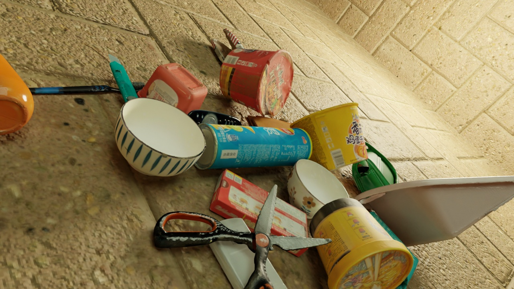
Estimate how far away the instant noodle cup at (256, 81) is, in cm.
75.6
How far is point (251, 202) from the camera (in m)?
0.529
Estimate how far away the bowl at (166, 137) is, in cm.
48.8
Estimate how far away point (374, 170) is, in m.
0.783
